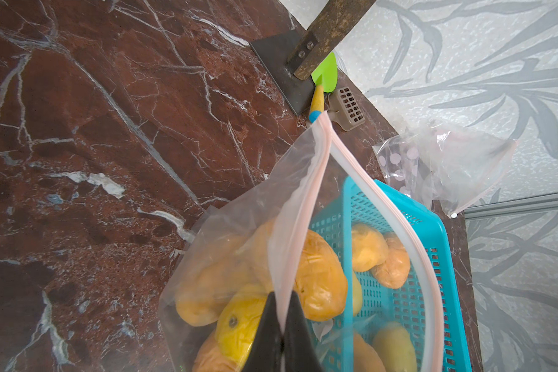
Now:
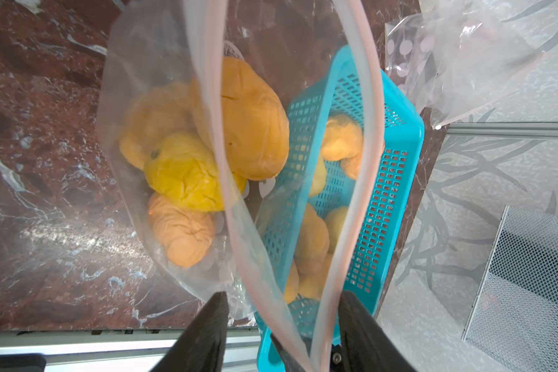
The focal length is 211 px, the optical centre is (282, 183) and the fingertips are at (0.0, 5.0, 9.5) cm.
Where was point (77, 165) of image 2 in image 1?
[121, 323]
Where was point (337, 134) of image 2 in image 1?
[361, 244]
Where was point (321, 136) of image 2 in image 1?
[350, 253]
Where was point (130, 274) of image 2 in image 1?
out of view
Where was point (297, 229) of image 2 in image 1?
[351, 368]
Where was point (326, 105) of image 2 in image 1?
[347, 222]
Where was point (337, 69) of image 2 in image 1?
[348, 192]
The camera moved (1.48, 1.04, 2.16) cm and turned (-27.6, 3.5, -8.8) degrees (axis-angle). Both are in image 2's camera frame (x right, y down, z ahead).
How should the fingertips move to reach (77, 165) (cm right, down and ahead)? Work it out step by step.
Match in image 1: (121, 323)
Lens distortion: small
Corrected for the turn = (121, 323) rotated by (27.6, -3.5, 8.8) degrees = (115, 186)
Shift in x = 115 - 77 = 38 px
Pixels from centre = 115 - 282 = -167 px
Depth = (focal length × move right - pixels from centre × move ahead) / shift = (211 × 1.48 - (-167) × 2.16) / 38 = (312.28 - (-360.72)) / 38 = 673 / 38 = 17.7 cm
Right of the camera ≈ -17.3 cm
Down from the camera ≈ -1.4 cm
Offset = (right, down, depth) - fingertips = (-17.3, -1.4, 17.7) - (0.0, 5.0, 9.5) = (-17.3, -6.4, 8.2) cm
Between the fingers? no
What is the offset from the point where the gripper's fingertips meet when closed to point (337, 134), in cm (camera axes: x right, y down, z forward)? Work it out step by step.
Match in image 1: (361, 244)
Lens distortion: small, but non-square pixels can throw off triangulation
Estimated depth ≈ 30.7 cm
Right of the camera ≈ 7.9 cm
Down from the camera ≈ -6.6 cm
Offset = (right, down, depth) - fingertips = (7.9, -6.6, 30.7) - (0.0, 5.0, 9.5) = (7.9, -11.6, 21.2) cm
Between the fingers? no
